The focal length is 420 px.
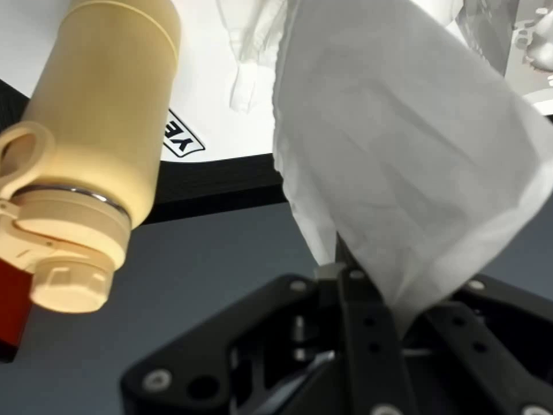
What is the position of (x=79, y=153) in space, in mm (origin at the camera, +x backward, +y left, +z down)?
(-242, 112, -31)

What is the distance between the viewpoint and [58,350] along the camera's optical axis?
5.543ft

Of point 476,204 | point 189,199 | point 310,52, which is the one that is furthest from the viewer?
point 189,199

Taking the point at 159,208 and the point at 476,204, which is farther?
the point at 159,208

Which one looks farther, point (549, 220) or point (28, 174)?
point (549, 220)

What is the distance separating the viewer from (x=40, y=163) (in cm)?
22.7

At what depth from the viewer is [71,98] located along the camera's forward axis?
0.264 meters

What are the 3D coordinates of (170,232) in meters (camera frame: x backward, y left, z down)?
(-1.925, 0.483, 0.114)

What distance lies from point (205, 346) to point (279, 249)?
168.2 centimetres

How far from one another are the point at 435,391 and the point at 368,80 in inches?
3.52

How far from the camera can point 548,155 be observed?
0.342 feet

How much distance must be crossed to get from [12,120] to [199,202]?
78.9 centimetres

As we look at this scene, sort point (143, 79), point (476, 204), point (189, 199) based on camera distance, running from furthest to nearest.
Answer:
point (189, 199)
point (143, 79)
point (476, 204)

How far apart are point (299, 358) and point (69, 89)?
234mm

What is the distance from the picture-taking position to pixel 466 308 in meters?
0.102

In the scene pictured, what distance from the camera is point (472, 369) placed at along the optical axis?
0.266 ft

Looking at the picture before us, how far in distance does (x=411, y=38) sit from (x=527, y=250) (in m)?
1.639

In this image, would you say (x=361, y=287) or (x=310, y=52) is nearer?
(x=361, y=287)

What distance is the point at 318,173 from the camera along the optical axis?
13.9cm

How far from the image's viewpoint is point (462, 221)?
0.109 metres

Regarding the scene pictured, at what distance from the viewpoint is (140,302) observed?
1.747 metres

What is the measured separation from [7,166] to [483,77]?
24.9cm

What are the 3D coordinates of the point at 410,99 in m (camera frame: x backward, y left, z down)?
(-0.124, -0.039, -0.032)
